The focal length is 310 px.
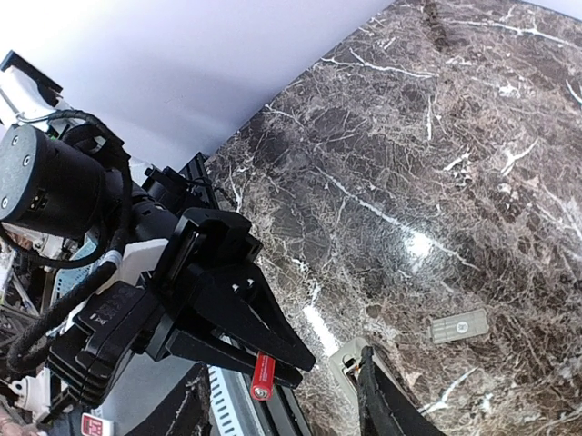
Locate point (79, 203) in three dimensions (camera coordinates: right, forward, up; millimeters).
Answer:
(-116, 152, 9)

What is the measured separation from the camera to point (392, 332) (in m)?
0.292

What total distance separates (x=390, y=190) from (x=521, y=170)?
0.166 m

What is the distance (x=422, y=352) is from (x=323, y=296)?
135 mm

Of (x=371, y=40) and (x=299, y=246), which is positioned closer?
(x=299, y=246)

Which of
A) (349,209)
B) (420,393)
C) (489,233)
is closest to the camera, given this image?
(420,393)

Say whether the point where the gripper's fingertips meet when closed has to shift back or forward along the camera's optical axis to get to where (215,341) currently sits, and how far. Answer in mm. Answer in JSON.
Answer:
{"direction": "forward", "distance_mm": 69}

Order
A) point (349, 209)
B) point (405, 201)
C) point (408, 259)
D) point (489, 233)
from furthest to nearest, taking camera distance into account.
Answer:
point (349, 209) > point (405, 201) > point (408, 259) > point (489, 233)

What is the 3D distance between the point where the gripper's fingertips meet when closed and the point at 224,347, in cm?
7.8

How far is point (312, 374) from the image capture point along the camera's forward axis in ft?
1.045

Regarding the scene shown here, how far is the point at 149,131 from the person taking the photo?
63.6 centimetres

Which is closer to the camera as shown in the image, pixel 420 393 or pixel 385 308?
pixel 420 393

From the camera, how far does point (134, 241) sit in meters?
0.175

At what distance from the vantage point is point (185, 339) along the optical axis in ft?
0.514

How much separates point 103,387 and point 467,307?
0.299m

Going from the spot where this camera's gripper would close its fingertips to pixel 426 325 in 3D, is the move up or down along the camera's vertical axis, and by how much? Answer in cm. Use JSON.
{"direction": "down", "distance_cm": 5.4}

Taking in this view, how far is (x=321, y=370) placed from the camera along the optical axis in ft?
1.035

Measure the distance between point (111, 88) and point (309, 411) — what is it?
665mm

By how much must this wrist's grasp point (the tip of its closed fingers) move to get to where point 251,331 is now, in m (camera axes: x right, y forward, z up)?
(-0.017, 0.062, -0.007)

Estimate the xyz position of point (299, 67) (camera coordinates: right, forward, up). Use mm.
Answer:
(39, 667, 352)

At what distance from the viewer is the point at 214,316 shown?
0.154m

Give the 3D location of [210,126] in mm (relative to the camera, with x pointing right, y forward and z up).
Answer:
(-166, 682, 212)

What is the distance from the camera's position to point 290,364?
0.528ft

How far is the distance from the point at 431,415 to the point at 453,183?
25.3 centimetres

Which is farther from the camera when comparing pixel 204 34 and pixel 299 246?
pixel 204 34

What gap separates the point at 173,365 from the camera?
1.449ft

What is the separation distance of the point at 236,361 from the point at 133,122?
2.019 feet
